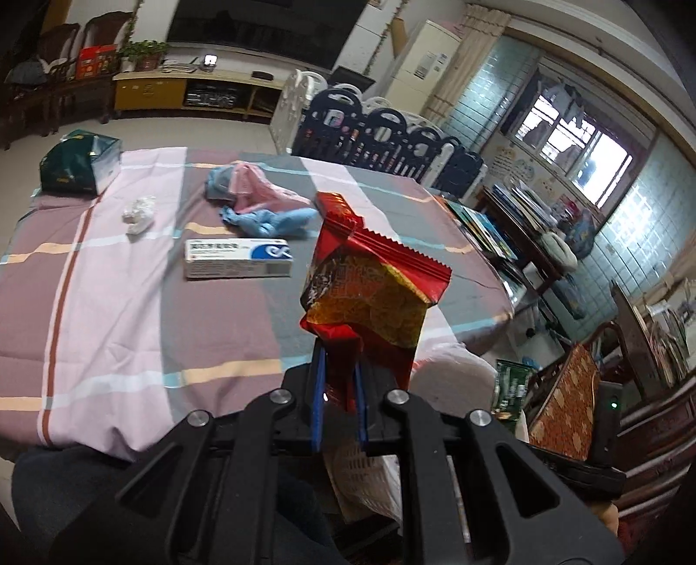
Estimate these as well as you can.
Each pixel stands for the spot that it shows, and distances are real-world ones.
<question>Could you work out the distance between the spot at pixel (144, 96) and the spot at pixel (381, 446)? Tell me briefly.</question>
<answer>roughly 2.429 meters</answer>
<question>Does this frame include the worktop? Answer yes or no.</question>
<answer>Yes</answer>
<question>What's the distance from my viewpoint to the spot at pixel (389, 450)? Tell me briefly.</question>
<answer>The depth is 0.064 meters.</answer>
